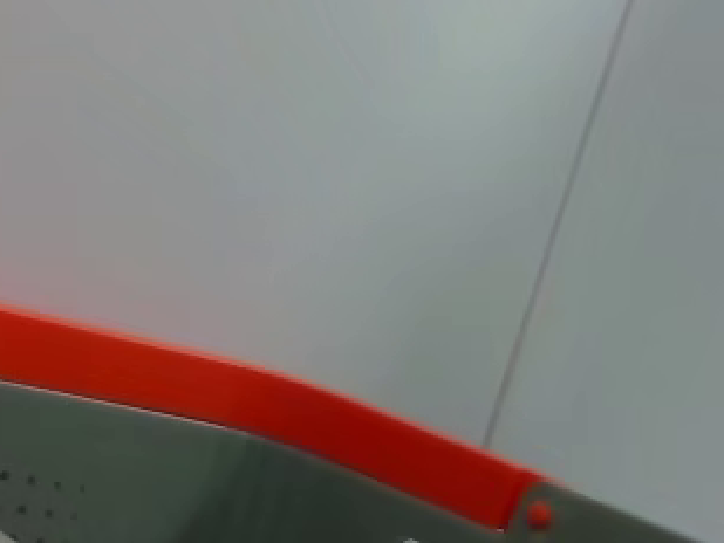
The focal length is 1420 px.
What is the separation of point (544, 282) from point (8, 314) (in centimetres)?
31.4

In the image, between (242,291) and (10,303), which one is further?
(242,291)

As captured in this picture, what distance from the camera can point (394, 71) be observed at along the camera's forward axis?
1.917 ft

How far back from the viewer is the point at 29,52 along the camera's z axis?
460 mm

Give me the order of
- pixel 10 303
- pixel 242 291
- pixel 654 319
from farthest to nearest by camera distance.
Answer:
pixel 654 319 → pixel 242 291 → pixel 10 303

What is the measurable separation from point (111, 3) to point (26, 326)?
111mm

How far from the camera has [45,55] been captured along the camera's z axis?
465 mm

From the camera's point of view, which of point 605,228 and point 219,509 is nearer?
point 219,509

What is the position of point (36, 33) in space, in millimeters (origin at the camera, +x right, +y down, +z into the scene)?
(-104, -76, 461)

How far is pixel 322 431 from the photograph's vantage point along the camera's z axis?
0.524 meters

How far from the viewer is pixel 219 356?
1.800ft

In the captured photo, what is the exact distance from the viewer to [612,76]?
698 millimetres

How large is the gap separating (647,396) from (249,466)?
0.344 meters

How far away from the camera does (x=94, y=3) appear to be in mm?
474

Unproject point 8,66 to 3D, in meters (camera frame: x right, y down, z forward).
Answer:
(-0.112, -0.065, 0.456)

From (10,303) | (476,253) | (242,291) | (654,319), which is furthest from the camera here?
(654,319)

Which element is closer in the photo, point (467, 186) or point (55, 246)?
point (55, 246)

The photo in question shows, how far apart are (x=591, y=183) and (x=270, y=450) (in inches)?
10.16

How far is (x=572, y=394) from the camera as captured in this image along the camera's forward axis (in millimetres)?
739

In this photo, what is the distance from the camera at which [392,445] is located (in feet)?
1.668

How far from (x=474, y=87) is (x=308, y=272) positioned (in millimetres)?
118

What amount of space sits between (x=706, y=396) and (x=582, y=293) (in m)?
0.178

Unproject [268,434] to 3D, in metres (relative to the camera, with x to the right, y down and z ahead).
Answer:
(-0.035, 0.061, 0.527)
